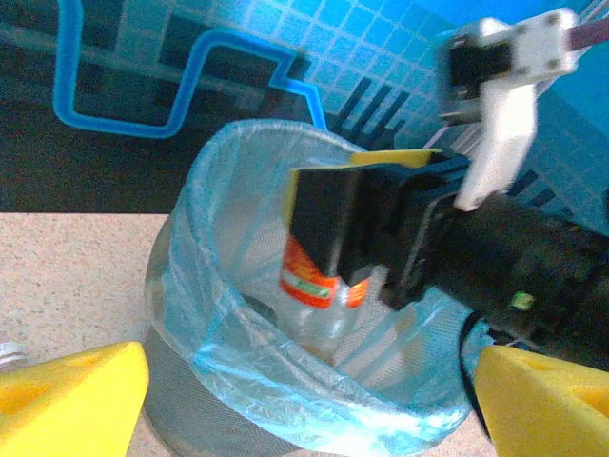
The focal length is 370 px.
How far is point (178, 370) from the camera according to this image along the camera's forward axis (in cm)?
29.1

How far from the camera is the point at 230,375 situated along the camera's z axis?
183mm

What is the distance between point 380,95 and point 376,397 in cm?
46.6

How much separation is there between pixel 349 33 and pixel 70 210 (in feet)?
1.389

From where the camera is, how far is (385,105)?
1.882 feet

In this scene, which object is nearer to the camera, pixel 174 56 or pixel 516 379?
pixel 516 379

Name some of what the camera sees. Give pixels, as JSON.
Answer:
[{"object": "clear bottle", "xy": [319, 276]}]

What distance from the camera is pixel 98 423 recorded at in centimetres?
7.4

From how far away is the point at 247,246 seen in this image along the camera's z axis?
42.7 centimetres

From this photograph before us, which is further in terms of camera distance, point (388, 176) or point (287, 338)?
point (287, 338)

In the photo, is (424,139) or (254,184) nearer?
(254,184)

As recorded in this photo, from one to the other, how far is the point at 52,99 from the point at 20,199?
15.0 centimetres

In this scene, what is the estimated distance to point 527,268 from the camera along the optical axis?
5.81 inches

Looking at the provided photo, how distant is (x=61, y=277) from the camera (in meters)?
0.432

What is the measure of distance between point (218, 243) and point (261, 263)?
9.8cm

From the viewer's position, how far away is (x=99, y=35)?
33.9cm

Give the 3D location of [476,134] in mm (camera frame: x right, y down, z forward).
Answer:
(326, -177, 699)

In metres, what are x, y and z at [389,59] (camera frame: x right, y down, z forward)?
(0.116, -0.229, 0.500)
